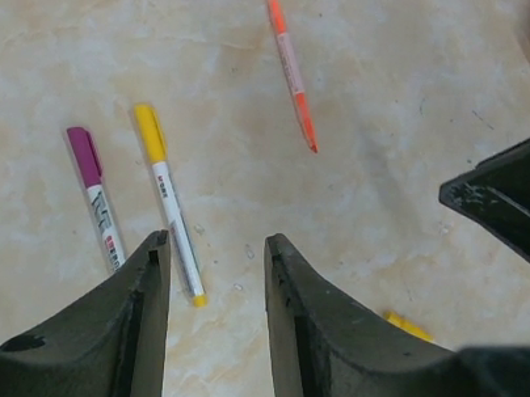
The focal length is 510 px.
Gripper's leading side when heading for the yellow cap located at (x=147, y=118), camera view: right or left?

left

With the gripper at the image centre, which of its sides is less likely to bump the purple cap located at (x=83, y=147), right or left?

right

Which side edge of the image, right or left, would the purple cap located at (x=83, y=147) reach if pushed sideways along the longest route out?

right

